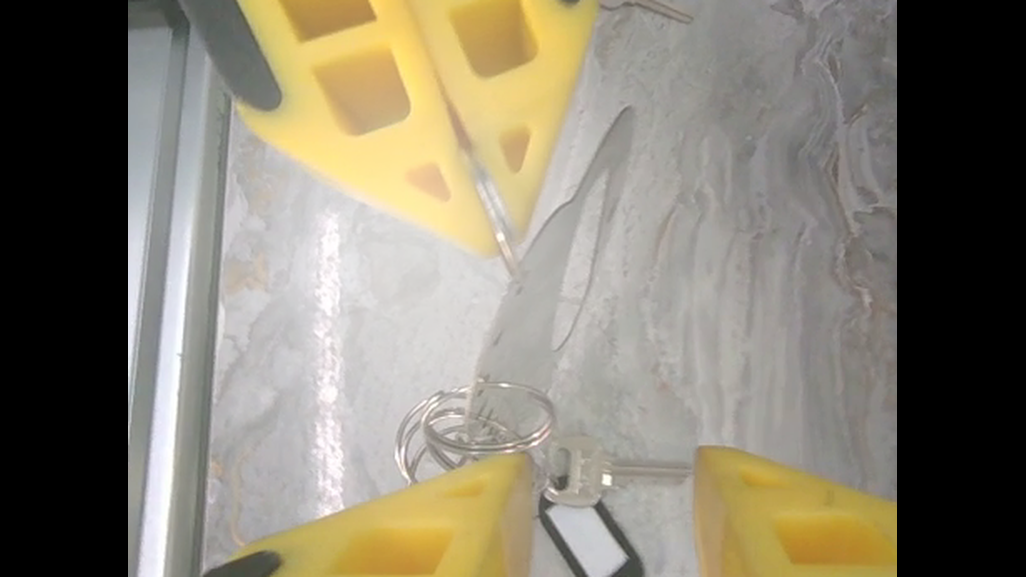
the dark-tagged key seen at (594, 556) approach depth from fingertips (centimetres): 9.0
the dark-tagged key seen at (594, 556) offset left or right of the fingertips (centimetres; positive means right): -0.5
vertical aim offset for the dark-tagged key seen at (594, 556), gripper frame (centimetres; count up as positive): -12.8
